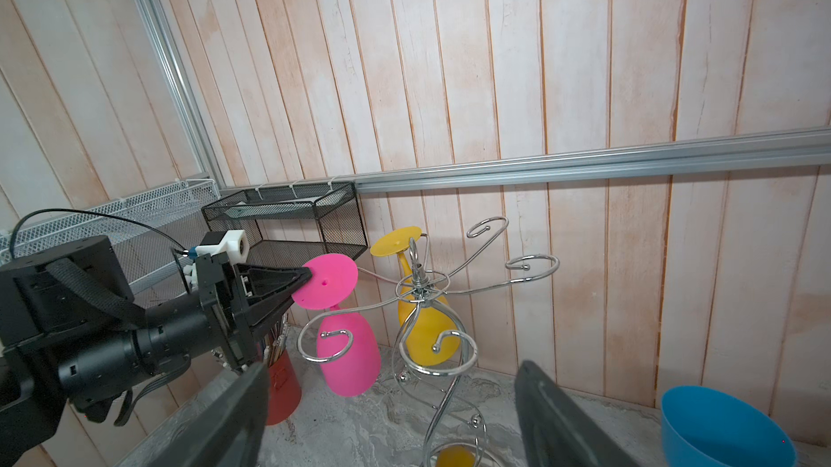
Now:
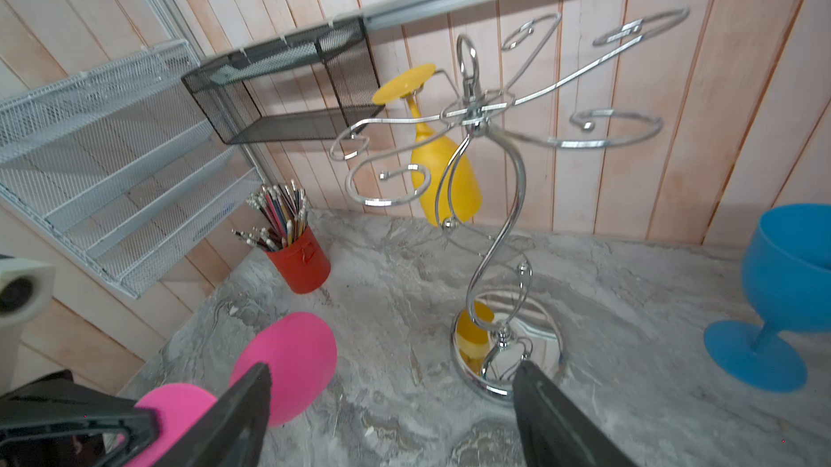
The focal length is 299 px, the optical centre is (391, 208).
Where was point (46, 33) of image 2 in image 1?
[104, 167]
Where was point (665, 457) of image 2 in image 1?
out of view
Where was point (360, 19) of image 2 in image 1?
[352, 183]
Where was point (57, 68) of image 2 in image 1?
[103, 194]
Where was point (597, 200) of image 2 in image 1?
[554, 350]
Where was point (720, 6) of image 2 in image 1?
[613, 213]
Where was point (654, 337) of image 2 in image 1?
out of view
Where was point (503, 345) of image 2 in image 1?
out of view
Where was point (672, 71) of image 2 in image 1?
[591, 251]
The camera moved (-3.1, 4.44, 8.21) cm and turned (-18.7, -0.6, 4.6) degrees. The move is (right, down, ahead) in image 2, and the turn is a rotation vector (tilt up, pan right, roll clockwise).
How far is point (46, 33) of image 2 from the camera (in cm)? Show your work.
Same point in image 1: (104, 167)
Lens distortion: small, but non-square pixels can throw off triangulation
Depth by eye ~ 49.2 cm
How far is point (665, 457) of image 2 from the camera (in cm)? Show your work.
Same point in image 1: out of view, so can't triangulate
Depth by eye ~ 29.0 cm
